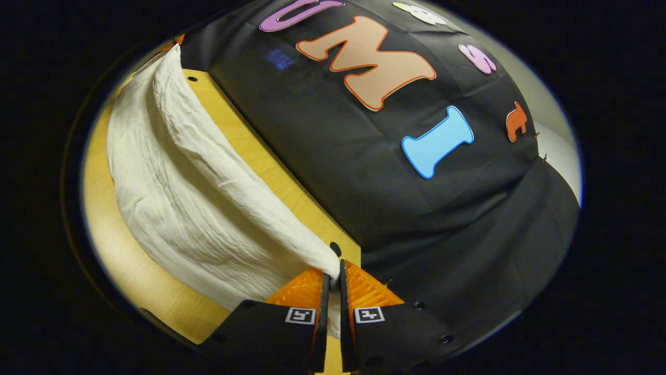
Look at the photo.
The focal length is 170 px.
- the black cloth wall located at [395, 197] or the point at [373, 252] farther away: the point at [373, 252]
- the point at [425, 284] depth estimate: 56 cm
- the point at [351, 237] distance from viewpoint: 61 cm
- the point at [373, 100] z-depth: 40 cm
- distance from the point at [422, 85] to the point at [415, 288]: 90 cm
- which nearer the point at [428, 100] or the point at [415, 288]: the point at [428, 100]
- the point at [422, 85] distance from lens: 36 cm
